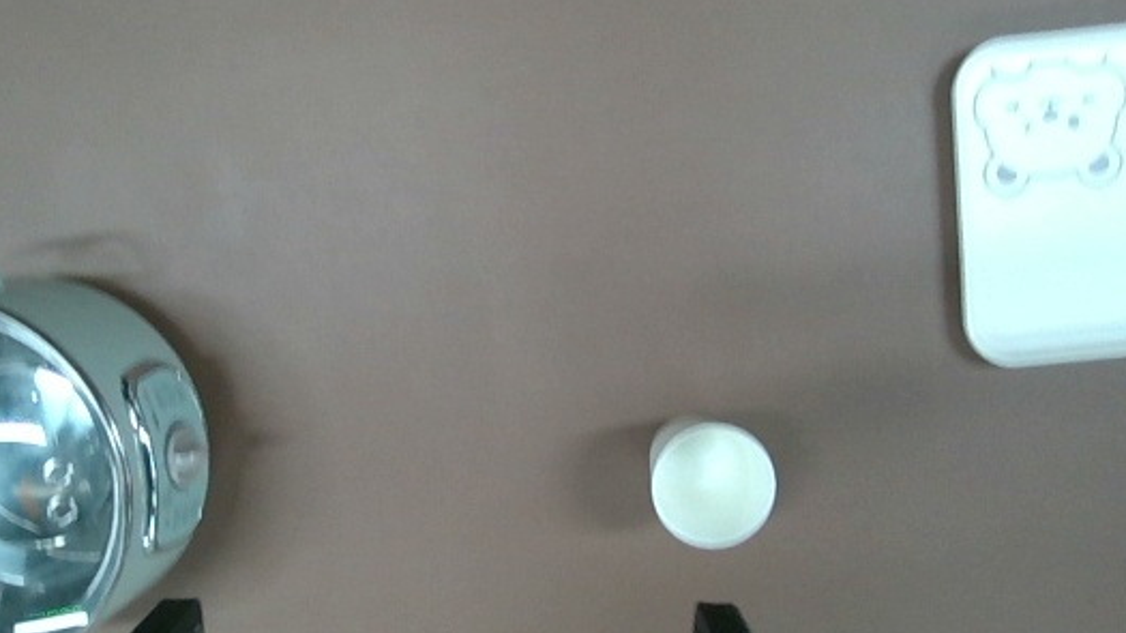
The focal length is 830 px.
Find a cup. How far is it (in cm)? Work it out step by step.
Position in the image: (710, 468)
Opposite edges: (713, 421), (713, 548)
Span in pixels = 548 - 421 = 127 px
Actual span ≈ 8.0 cm
Distance = focal length · actual span / span in pixels = 830 · 8.0 / 127 = 52.3 cm
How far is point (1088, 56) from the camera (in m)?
0.56
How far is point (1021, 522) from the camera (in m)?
0.59
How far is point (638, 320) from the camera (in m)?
0.59
